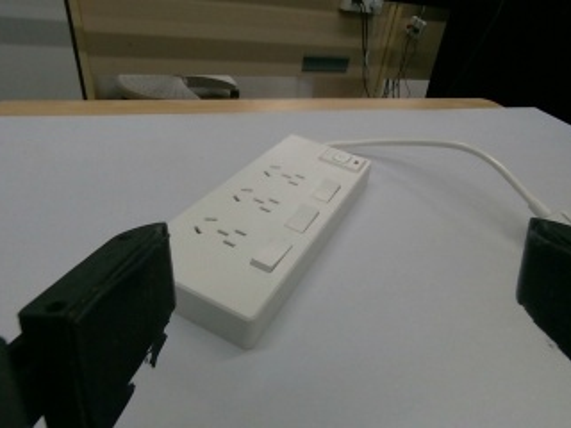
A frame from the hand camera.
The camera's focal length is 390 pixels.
(1) Range to pixel 418,387? No need to be exact.
Solution: Around 8 inches
(2) what's the gap in depth from the power strip @ 272,225 to pixel 57,95
No need to be exact.
Solution: Around 43 inches
(3) Is it pixel 147,45 or pixel 570,364 that's farther from the camera?
Solution: Pixel 147,45
(4) How long would a straight line from the power strip @ 272,225 to pixel 570,364 be? No need to be exact.
Solution: Around 8 inches
(5) What is the distance between the camera and pixel 561,204? No need to be exact.
Solution: Around 15 inches
(6) Who is nearer to the camera, pixel 250,59 or pixel 18,102?
Solution: Pixel 18,102
